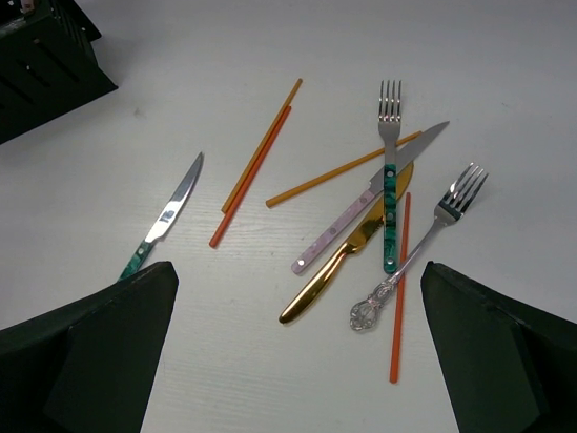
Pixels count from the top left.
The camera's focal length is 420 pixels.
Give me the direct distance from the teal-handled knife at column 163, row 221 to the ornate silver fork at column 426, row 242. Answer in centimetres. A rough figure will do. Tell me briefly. They're about 28 cm apart.
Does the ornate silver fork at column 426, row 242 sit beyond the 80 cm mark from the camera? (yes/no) No
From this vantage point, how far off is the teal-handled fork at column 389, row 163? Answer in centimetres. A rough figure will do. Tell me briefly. Around 43 cm.
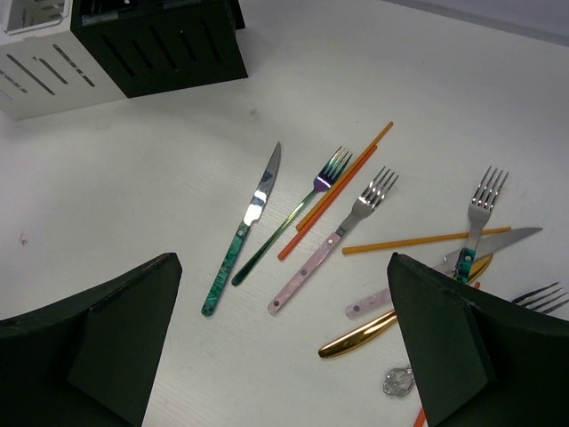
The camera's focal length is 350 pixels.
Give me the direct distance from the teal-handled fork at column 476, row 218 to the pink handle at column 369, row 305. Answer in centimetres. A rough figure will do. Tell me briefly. They're about 16 cm apart.
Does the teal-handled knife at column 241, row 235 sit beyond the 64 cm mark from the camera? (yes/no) No
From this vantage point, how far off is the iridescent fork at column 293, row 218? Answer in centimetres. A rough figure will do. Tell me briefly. Around 42 cm.
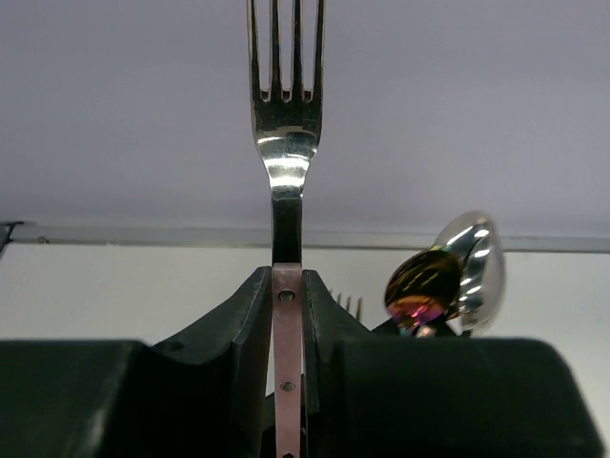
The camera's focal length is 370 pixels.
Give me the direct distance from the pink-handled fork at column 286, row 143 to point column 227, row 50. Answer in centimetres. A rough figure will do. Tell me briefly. They're about 20 cm apart.
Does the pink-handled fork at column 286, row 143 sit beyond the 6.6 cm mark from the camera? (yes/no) Yes
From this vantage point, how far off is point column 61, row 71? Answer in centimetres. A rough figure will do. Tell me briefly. Around 29 cm.
